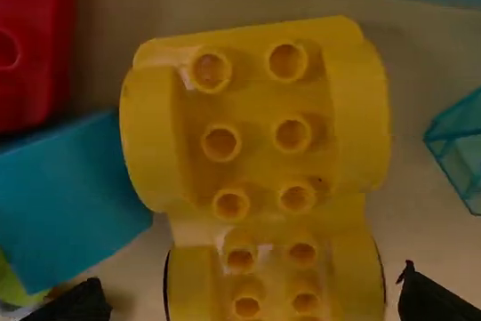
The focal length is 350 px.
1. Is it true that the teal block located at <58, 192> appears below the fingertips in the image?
No.
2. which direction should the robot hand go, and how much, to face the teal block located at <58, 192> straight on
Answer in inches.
Lining up the fingers on the teal block located at <58, 192> means moving them 1.8 inches left and 1.3 inches up.
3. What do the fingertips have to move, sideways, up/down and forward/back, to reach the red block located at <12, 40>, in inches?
In gripper coordinates, the offset from the fingertips to the red block located at <12, 40> is 2.1 inches left, 2.5 inches up and 0.4 inches forward.
